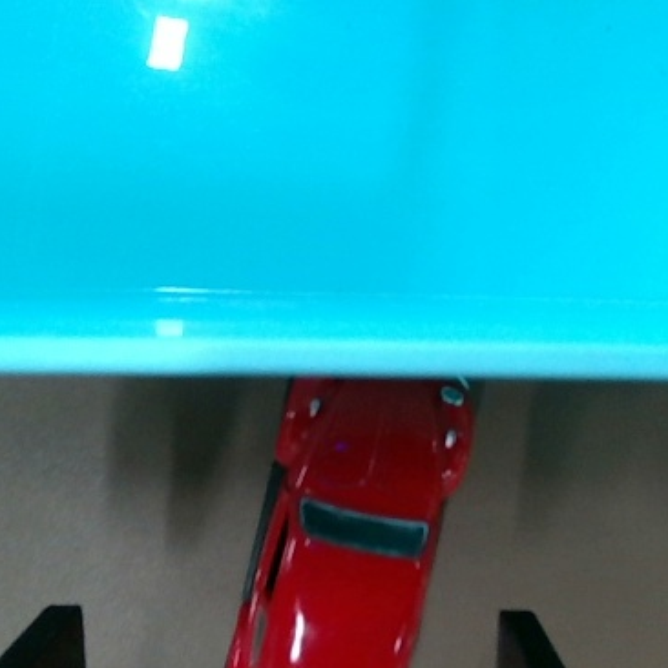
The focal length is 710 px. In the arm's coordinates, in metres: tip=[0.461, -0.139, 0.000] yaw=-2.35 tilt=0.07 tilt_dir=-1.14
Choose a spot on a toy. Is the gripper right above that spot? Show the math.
Toy: pixel (344, 584)
Spot straight below the gripper: (298, 624)
Gap right in the image ≈ 0.010 m
Gap up in the image ≈ 0.017 m
Image right, in the arm's axes = (cos(yaw), sin(yaw)) = (cos(-2.35), sin(-2.35)) = (-0.703, -0.711)
Image up, in the arm's axes = (-sin(yaw), cos(yaw)) = (0.711, -0.703)
Move = gap right × image right + gap up × image up = 0.010 × (-0.703, -0.711) + 0.017 × (0.711, -0.703) = (0.005, -0.019) m
New position = tip + move = (0.461, -0.139) + (0.005, -0.019) = (0.466, -0.158) m
Length of the move = √(0.005² + (-0.019)²) = 0.01965 m
Lined up (within 0.02 m)? 0.01965 < 0.02, so yes
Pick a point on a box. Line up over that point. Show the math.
Box: pixel (340, 146)
Spot straight below the gripper: (298, 624)
Gap right in the image ≈ 0.012 m
Gap up in the image ≈ 0.113 m
Image right, in the arm's axes = (cos(yaw), sin(yaw)) = (cos(-2.35), sin(-2.35)) = (-0.703, -0.711)
Image up, in the arm's axes = (-sin(yaw), cos(yaw)) = (0.711, -0.703)
Move = gap right × image right + gap up × image up = 0.012 × (-0.703, -0.711) + 0.113 × (0.711, -0.703) = (0.072, -0.088) m
New position = tip + move = (0.461, -0.139) + (0.072, -0.088) = (0.533, -0.227) m
Length of the move = √(0.072² + (-0.088)²) = 0.114 m
Lined up already (within 0.02 m)? 0.114 ≥ 0.02, so no
